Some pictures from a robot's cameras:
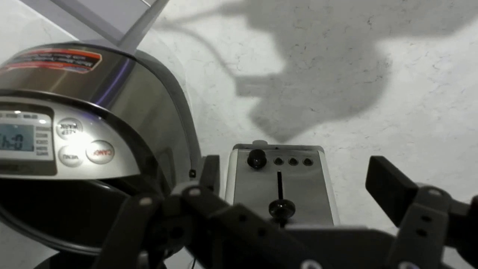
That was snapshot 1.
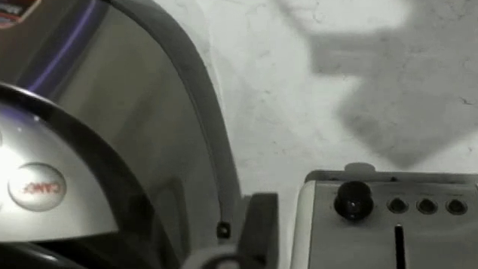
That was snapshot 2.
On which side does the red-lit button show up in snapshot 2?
Left.
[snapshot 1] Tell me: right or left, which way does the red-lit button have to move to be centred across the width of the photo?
Right.
